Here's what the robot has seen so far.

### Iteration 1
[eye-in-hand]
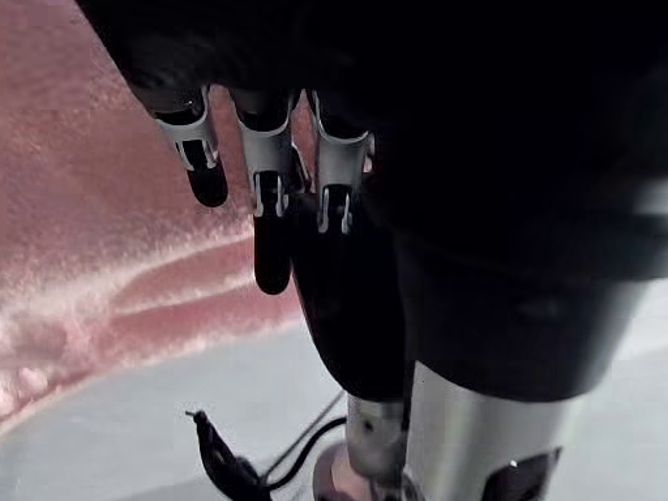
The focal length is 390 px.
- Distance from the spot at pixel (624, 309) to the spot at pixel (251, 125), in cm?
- 10.8 centimeters or so.
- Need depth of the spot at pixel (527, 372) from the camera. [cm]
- Estimated at 6.0 centimeters.
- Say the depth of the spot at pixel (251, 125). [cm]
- Looks like 12.5 centimeters.

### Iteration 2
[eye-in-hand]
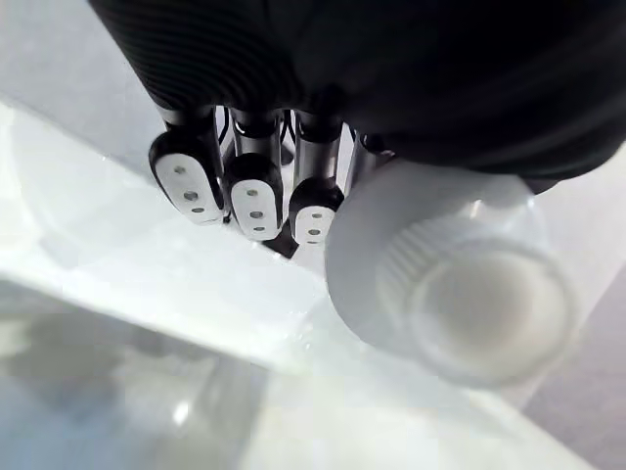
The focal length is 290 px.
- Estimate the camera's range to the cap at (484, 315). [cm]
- 6.2 centimeters, roughly.
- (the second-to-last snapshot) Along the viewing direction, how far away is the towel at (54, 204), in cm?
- Maybe 17.2 centimeters.

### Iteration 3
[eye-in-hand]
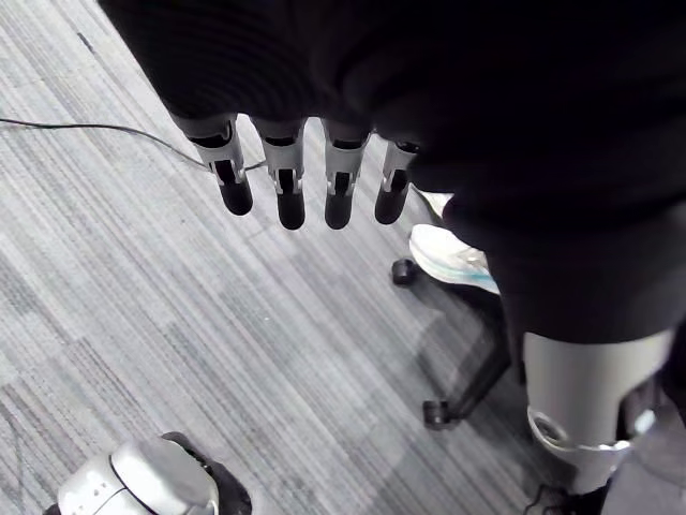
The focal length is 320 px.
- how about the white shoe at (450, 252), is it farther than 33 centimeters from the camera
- Yes
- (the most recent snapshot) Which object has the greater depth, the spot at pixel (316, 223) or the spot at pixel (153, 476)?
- It's the spot at pixel (316, 223).
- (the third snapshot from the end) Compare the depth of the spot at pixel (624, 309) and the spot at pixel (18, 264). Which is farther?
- The spot at pixel (18, 264) is farther.
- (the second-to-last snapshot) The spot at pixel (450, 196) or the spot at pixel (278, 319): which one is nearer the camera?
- Pretty sure it's the spot at pixel (450, 196).
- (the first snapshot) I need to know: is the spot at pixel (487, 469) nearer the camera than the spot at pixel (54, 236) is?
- Yes
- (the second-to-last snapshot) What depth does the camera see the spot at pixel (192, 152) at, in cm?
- It's about 9.2 centimeters away.
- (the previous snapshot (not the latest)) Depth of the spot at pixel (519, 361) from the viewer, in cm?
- The spot at pixel (519, 361) sits about 6.2 centimeters away.
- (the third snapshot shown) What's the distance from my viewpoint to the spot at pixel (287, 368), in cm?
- It's about 65.5 centimeters away.
